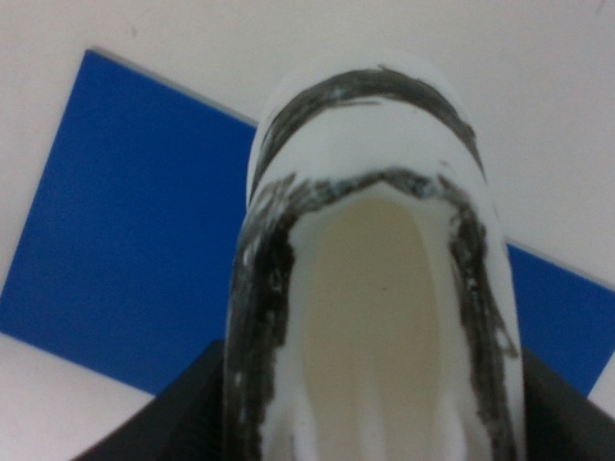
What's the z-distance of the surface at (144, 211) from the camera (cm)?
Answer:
18.7 centimeters.
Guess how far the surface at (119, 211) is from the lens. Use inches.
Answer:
7.4 inches.
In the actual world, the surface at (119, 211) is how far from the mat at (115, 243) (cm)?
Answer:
1.1 centimeters.
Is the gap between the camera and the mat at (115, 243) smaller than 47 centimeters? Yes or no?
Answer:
Yes.
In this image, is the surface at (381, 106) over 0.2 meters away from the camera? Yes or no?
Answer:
No.
